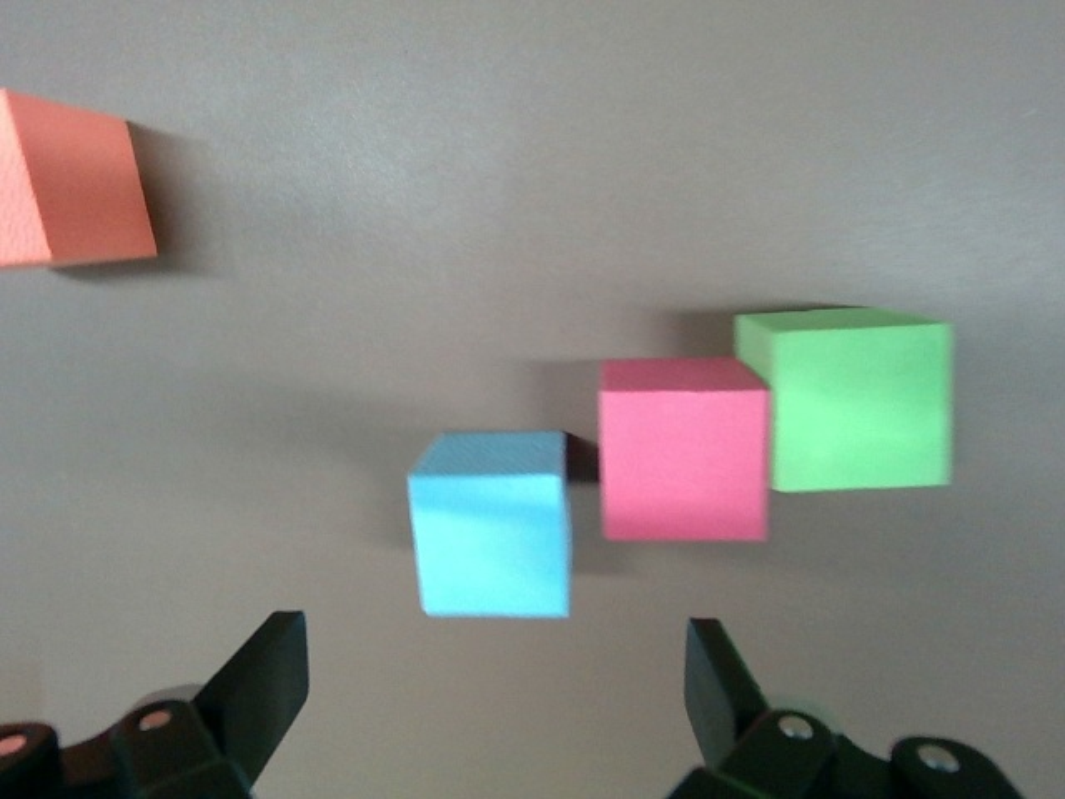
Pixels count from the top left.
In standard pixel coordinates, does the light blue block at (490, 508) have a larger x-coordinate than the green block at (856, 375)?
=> no
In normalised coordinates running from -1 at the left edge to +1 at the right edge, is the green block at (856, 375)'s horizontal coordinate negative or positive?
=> positive
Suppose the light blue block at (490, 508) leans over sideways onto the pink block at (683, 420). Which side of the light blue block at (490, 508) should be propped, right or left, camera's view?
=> right
